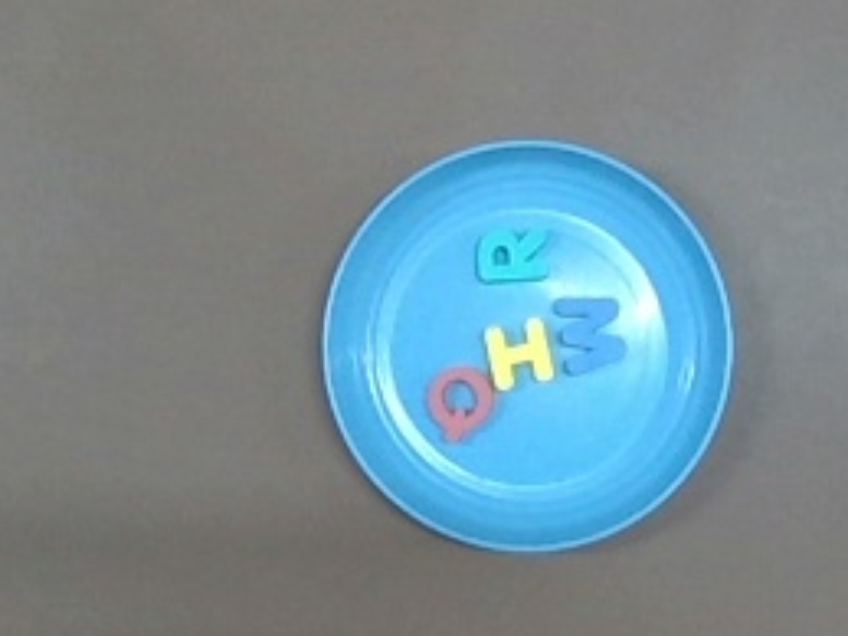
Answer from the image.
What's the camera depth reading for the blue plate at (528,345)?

Approx. 629 millimetres.

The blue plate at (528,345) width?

Approx. 198 millimetres.

